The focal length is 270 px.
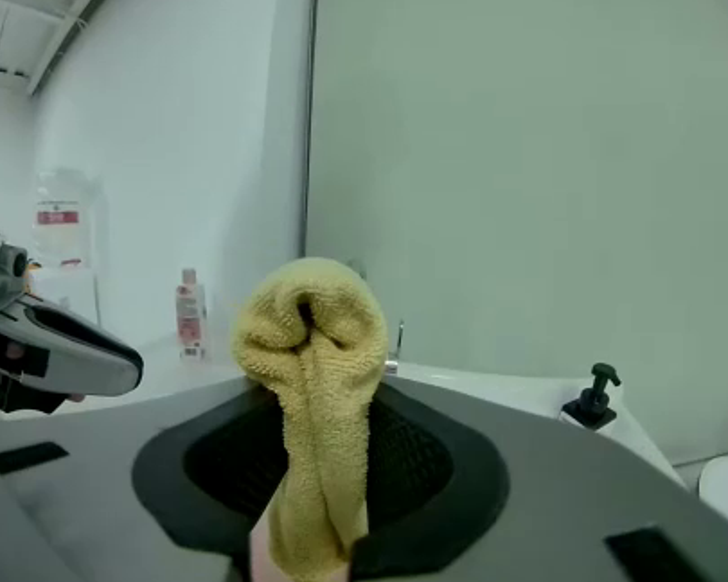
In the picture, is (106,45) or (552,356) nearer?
(552,356)

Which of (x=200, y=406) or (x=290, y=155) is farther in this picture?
(x=290, y=155)

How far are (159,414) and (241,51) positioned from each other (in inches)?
32.62

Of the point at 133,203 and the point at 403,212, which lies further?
the point at 133,203

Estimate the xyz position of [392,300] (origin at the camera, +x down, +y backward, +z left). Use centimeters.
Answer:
(2.5, -68.6, -7.2)

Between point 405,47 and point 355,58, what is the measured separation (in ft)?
0.46

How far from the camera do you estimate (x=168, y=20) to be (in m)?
0.55

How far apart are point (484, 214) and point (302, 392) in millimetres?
609

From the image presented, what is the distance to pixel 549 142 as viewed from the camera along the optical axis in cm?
50.5

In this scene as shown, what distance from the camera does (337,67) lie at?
1.945 ft

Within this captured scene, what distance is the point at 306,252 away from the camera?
731 mm

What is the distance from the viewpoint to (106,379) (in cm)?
12.6

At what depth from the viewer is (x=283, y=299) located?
0.08 metres

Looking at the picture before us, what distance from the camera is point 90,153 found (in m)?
0.84

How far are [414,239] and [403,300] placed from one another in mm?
152

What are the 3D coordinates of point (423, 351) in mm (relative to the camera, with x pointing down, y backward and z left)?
(152, -690, -149)

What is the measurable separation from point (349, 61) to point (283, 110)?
23.8 cm

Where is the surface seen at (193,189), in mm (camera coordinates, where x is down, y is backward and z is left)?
(-273, -624, 470)

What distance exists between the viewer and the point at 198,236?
645 millimetres

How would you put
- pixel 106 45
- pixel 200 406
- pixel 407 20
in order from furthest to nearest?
pixel 106 45 → pixel 407 20 → pixel 200 406

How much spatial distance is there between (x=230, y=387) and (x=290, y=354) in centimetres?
2.5

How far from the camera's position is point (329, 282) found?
0.08 meters

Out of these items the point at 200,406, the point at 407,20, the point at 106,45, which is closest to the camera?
the point at 200,406
